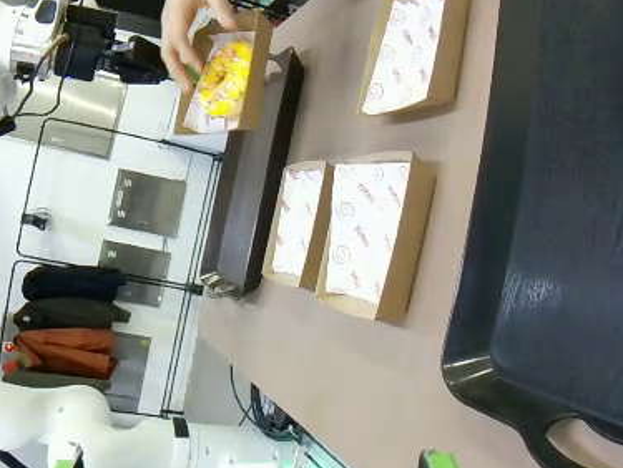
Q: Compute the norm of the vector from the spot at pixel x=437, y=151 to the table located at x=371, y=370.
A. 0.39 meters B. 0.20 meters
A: B.
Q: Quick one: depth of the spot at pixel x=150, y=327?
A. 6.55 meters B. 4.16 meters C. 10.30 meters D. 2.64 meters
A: B.
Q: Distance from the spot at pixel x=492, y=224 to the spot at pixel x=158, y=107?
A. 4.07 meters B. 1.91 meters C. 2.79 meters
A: A.
